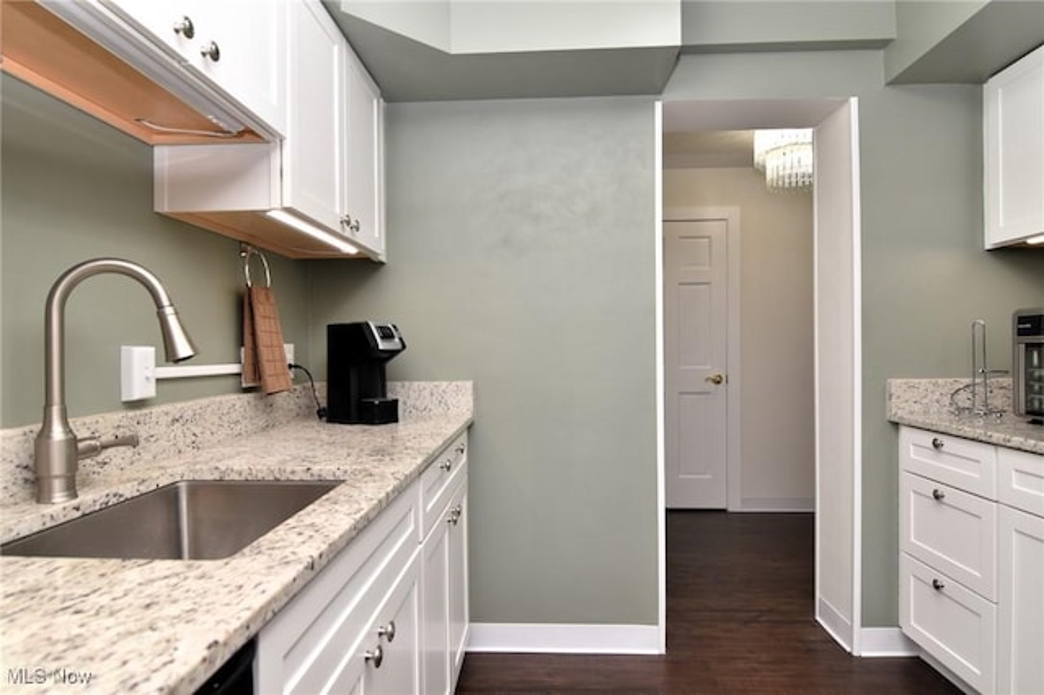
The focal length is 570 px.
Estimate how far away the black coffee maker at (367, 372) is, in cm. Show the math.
Endpoints: (366, 320), (366, 424)
True size ≈ 35.3 cm
Size in the image = 424 - 320 = 104 px
Distance = focal length × true size / size in the image = 570 × 35.3 / 104 = 193.5 cm
